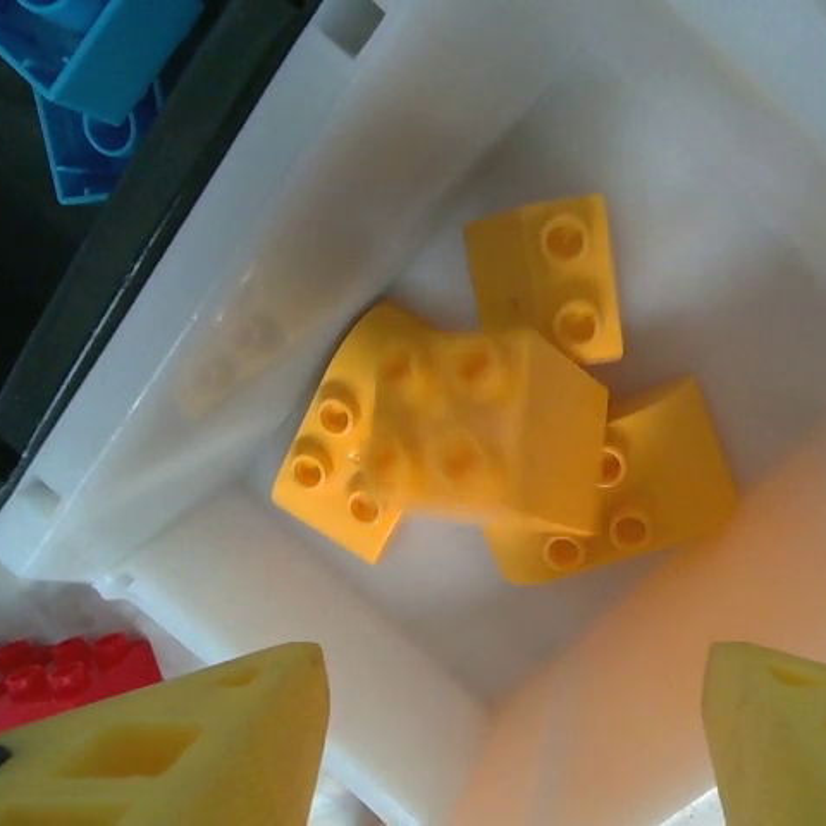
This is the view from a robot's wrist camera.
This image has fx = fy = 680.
<question>Which way in the frame, right or left, does the black plastic bin located at [152, 215] need to be nudged to align with the gripper?
A: left B: right</question>
<answer>B: right</answer>
<question>To get to the black plastic bin located at [152, 215], must the white plastic bin located at [771, 222] move right or left in the picture?
A: left B: right</question>
<answer>A: left</answer>
<question>Suppose the white plastic bin located at [771, 222] doesn't move. Would the black plastic bin located at [152, 215] have to travel farther from the camera or closer to the camera to reach it?
A: farther B: closer</question>
<answer>A: farther</answer>
